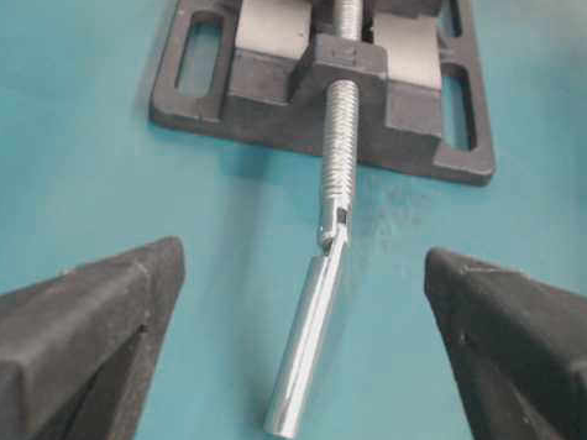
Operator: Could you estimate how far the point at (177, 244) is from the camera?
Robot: 160mm
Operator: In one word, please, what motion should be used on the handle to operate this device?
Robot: Turning
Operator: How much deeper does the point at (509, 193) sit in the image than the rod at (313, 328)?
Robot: 109mm
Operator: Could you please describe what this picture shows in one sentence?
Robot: A dark grey metal vise with a threaded screw and a hinged silver handle rests on a teal surface, with two dark gripper fingers reaching in from the lower corners.
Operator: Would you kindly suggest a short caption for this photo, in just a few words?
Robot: Gripper approaching a vise handle
